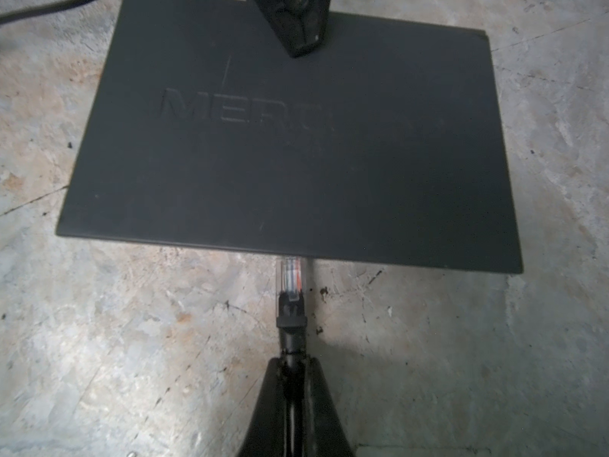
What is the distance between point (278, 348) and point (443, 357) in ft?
0.220

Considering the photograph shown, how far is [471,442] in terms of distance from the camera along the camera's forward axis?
10.2 centimetres

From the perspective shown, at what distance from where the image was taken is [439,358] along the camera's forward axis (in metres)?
0.108

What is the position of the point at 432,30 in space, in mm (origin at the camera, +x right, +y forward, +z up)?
(60, 123, 88)

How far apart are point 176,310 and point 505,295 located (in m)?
0.140

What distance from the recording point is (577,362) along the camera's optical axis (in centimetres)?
11.4

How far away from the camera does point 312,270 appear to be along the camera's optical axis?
0.111m

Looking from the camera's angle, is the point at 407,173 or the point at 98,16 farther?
the point at 98,16

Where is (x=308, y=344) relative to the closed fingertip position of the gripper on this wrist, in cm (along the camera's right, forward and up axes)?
(0.7, 0.8, 0.6)

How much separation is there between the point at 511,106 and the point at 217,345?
184 mm

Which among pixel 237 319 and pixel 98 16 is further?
pixel 98 16

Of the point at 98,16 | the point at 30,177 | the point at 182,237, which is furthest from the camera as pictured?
the point at 98,16

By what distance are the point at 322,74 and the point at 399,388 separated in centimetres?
12.4

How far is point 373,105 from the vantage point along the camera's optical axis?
110mm

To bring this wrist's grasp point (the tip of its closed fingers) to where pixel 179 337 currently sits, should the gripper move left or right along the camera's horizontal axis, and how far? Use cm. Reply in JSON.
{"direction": "left", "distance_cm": 4.4}

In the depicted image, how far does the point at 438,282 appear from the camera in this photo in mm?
115

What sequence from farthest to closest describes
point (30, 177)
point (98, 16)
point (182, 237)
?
point (98, 16) → point (30, 177) → point (182, 237)

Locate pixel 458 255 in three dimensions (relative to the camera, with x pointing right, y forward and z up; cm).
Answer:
(5.5, 9.5, -0.9)

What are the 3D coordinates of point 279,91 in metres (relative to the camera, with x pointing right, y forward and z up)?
(-0.010, 0.107, 0.054)

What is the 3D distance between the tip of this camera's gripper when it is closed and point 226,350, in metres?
0.026

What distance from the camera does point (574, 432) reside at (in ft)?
0.352

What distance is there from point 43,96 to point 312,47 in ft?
0.420

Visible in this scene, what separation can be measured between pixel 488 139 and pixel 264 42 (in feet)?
0.339

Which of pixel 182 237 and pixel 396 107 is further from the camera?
pixel 396 107

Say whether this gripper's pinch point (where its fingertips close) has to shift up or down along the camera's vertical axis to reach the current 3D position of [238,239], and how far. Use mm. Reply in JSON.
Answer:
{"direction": "up", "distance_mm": 45}

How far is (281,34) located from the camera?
10.5 cm

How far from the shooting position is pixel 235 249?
0.088 m
